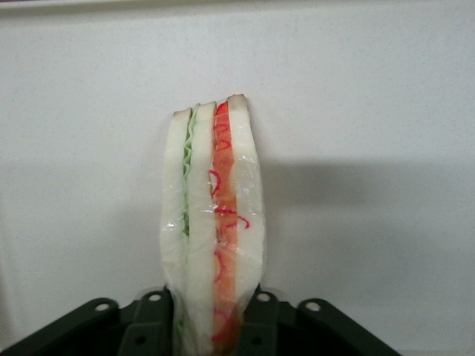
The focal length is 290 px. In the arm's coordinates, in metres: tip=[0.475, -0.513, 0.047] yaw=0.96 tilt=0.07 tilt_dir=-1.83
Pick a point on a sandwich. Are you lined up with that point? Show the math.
Sandwich: at (213, 222)
Spot straight below the gripper: (218, 273)
Gap right in the picture ≈ 0.003 m
Gap up in the picture ≈ 0.041 m
Picture right, in the arm's axes = (cos(yaw), sin(yaw)) = (cos(0.96), sin(0.96)) = (0.574, 0.819)
Picture up, in the arm's axes = (-sin(yaw), cos(yaw)) = (-0.819, 0.574)
Move = gap right · picture right + gap up · picture up = 0.003 · (0.574, 0.819) + 0.041 · (-0.819, 0.574) = (-0.032, 0.026) m
New position = tip + move = (0.475, -0.513) + (-0.032, 0.026) = (0.443, -0.487) m
Length of the move = √((-0.032)² + 0.026²) = 0.041 m
Lined up (within 0.02 m)? 0.041 ≥ 0.02, so no
